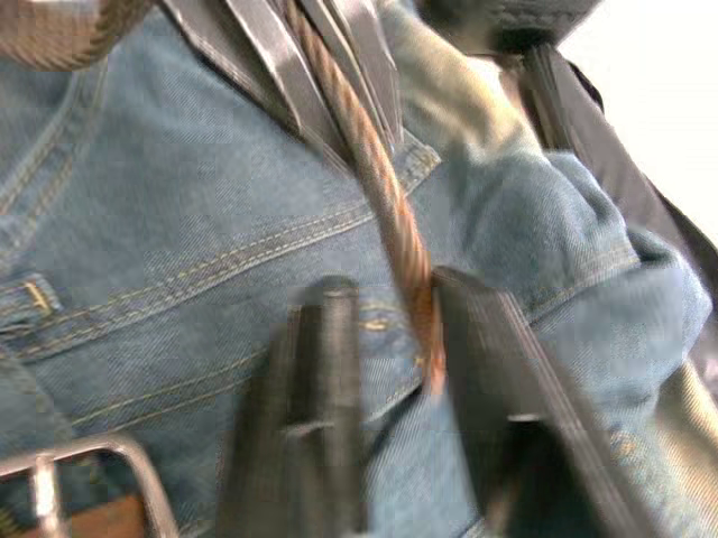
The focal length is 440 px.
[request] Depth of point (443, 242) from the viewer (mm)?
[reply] Its depth is about 192 mm.
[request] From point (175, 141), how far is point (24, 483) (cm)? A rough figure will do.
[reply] It's about 10 cm.
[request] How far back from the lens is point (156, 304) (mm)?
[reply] Approximately 120 mm.
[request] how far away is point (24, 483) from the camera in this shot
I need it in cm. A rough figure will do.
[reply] Around 9 cm.
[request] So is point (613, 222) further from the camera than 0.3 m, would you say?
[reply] no
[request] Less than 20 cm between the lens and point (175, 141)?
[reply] yes
